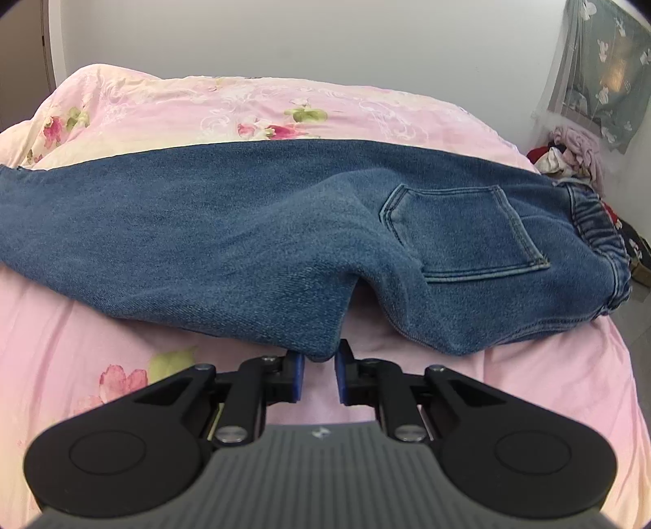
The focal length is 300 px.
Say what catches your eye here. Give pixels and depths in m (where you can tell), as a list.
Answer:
- pink floral bedspread (509, 387)
- pants (228, 228)
- back pocket (464, 232): 0.207 m
- elastic waistband (598, 232)

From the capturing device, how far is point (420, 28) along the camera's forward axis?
1105 mm

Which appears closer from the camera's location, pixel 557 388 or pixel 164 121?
pixel 557 388

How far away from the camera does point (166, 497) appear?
3.5 cm

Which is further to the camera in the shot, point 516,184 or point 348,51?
point 348,51

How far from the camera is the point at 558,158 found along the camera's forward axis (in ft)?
4.00

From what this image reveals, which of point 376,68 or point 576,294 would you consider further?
point 376,68

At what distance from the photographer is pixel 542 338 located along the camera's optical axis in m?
0.19

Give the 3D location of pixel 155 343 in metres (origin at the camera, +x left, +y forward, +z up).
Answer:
(0.110, 0.172, -0.046)

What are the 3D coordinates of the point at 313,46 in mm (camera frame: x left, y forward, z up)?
(57, 1249, 1182)

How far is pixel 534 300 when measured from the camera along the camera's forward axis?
0.19 m

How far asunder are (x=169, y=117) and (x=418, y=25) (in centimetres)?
140.1

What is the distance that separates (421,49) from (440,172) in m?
1.45

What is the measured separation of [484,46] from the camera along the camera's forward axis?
1098 millimetres

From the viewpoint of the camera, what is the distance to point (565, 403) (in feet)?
0.49

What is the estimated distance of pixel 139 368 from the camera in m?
0.16

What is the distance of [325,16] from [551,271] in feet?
5.25

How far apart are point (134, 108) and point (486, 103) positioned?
1.72 metres
